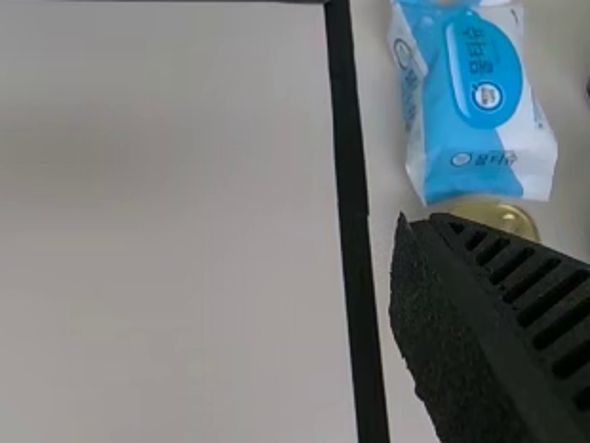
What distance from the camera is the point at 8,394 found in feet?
1.34

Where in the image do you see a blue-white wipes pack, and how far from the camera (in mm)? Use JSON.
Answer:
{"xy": [474, 105], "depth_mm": 464}

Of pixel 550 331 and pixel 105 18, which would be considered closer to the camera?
pixel 550 331

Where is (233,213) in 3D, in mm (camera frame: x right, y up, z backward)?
(-40, 5, -472)

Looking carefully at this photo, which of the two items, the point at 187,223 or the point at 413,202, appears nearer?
the point at 187,223

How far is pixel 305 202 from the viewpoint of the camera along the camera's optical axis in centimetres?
48.3

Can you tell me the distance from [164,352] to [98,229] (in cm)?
8.8

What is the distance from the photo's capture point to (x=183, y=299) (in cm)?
44.7

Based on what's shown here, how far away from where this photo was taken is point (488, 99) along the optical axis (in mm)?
465

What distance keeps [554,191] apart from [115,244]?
0.938 ft

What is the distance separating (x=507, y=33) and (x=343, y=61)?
108 millimetres

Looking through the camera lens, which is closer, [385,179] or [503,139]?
[503,139]

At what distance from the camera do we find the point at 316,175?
49.2cm

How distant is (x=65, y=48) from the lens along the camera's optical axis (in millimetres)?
501

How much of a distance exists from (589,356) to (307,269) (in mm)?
380

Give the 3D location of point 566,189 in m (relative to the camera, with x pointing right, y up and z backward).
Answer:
(0.174, 0.022, -0.514)

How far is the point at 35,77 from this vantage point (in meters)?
0.49

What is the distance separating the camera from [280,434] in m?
0.43
